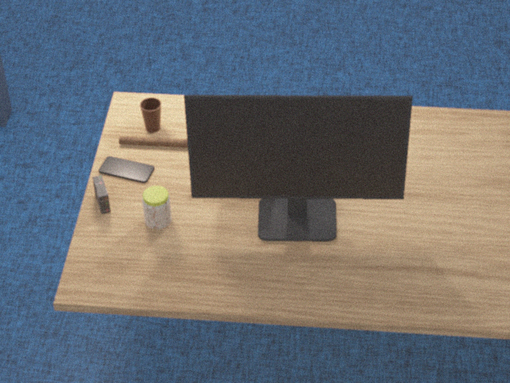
I need to know which of point x=149, y=27 and the box seen at x=101, y=194 is farther from the camera.

Point x=149, y=27.

For this image, determine the depth of the phone seen at x=127, y=169.

About 3.61 m.

Does point x=398, y=193 fall at a range of less than 2.2 m from the camera?

No.

Distance of the cup seen at x=151, y=113 from camera < 8 m?

Yes.

In this picture, how far from the camera is the jar seen at x=156, y=207?

About 3.38 m.

Camera distance of point x=396, y=283?

About 3.28 m.

